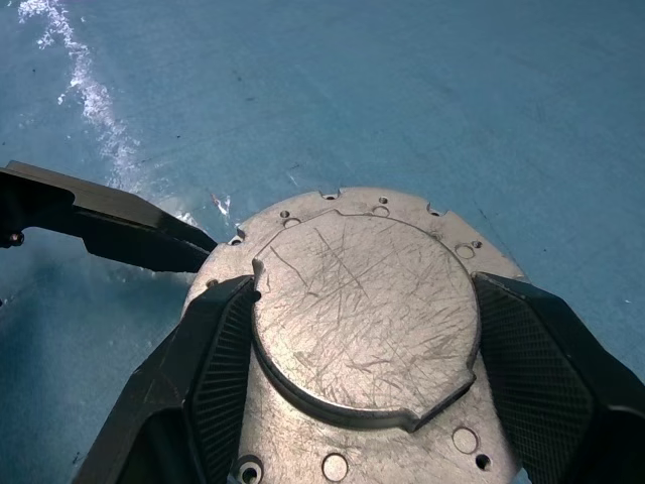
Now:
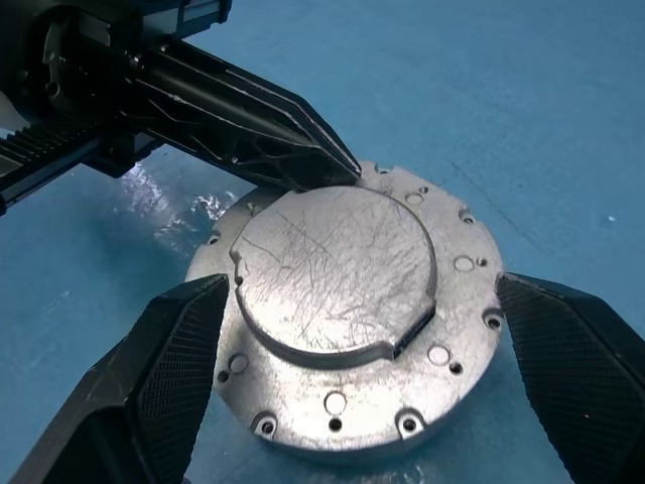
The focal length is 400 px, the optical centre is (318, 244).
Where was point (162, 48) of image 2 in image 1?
moved
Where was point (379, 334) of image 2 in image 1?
[405, 400]
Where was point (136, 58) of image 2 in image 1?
moved
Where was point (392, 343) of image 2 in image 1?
[418, 415]
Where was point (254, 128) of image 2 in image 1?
moved
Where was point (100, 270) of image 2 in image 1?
hidden
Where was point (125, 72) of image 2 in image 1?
moved
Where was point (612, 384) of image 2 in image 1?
on the gripper
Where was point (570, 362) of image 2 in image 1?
on the gripper
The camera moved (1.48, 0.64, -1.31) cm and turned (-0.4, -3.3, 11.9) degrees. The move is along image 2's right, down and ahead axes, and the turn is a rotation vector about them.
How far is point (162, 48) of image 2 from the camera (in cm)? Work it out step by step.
Same point in image 1: it moved, so can't triangulate
Depth: about 12.3 cm
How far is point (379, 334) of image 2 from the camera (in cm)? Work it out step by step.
Same point in image 1: (405, 400)
Lens distortion: small
Without the rotation = (405, 400) rotated by (0.4, 3.3, -11.9) degrees = (460, 375)
Parallax in x = 460 - 379 = 81 px
Pixels from centre = 460 - 318 = 142 px
Depth = (focal length * move right - pixels from centre * move ahead) / parallax = (400 * 1.48 - 142 * (-1.31)) / 81 = (592 - (-186.02)) / 81 = 778.02 / 81 = 9.6 cm
